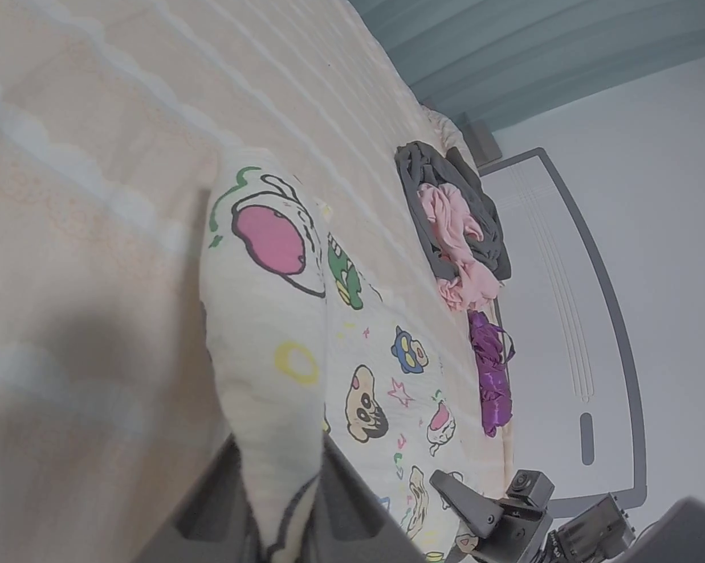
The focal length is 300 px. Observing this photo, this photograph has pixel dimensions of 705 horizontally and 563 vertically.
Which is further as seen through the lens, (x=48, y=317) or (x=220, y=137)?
(x=220, y=137)

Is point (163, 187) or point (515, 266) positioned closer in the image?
point (163, 187)

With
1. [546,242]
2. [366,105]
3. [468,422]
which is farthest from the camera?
[546,242]

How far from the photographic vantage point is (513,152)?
1445mm

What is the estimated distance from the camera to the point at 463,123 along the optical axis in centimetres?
159.5

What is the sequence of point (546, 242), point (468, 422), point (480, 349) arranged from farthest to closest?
point (546, 242) → point (480, 349) → point (468, 422)

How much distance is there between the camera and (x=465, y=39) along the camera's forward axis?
114.2 centimetres

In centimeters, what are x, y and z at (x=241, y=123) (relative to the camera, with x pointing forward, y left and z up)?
(17.5, 7.0, 10.8)

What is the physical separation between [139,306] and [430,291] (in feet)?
1.31

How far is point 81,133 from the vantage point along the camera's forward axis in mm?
82

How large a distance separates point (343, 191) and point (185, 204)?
174 mm

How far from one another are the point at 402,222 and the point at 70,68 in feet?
1.25

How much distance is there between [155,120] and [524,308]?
4.012 ft

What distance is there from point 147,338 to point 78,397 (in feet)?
0.11

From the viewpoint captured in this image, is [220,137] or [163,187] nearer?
[163,187]

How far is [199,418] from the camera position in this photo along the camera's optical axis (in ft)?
0.35

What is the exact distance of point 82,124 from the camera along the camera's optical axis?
0.08m

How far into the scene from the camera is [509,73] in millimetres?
1310

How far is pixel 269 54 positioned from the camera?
9.20 inches

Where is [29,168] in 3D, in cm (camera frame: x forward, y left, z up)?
(6.3, 11.5, 4.3)

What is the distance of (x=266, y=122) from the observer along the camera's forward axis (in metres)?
0.20

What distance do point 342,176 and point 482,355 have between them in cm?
53.3

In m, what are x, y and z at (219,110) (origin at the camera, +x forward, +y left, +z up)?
(0.159, 0.080, 0.111)
